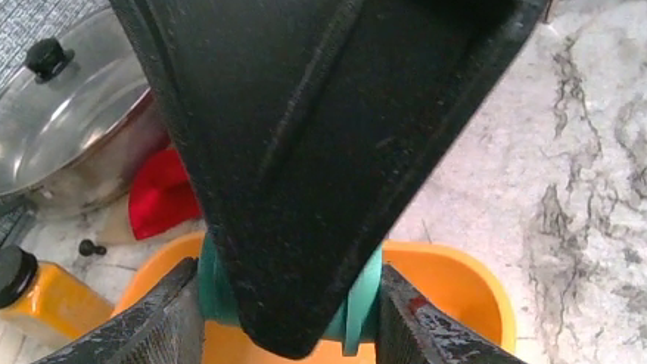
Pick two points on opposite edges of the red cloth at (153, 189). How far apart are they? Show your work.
Actual size: about 5.6 cm
Edge pixels: (144, 165), (169, 227)
Apparent size = sqrt((169 - 144)^2 + (227 - 165)^2) = 67 px
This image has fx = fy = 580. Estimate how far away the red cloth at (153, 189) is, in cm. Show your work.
Distance from the camera = focal length * actual size / apparent size = 580 * 5.6 / 67 = 48.5 cm
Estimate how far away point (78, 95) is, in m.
0.641
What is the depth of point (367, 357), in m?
0.350
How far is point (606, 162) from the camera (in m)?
0.366
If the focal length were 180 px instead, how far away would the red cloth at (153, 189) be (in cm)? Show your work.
Distance from the camera = focal length * actual size / apparent size = 180 * 5.6 / 67 = 15.0 cm
